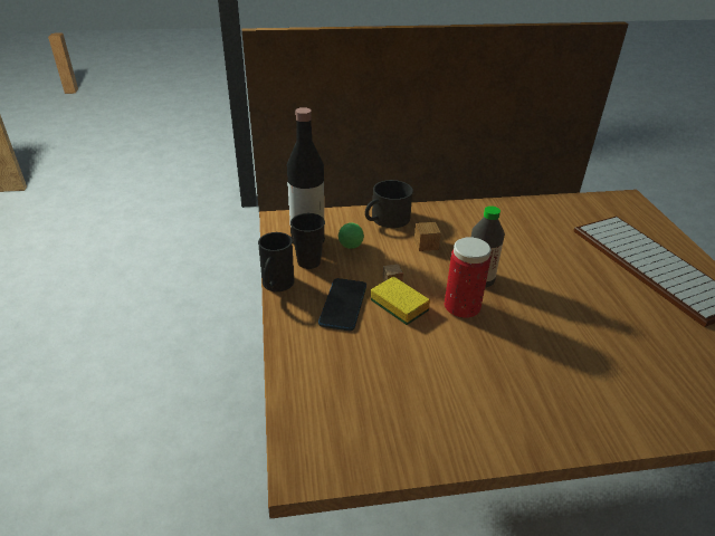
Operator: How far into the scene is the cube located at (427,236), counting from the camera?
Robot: 124.5 centimeters
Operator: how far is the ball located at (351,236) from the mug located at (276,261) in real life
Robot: 20.1 centimeters
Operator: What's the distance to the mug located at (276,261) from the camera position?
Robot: 109.9 centimeters
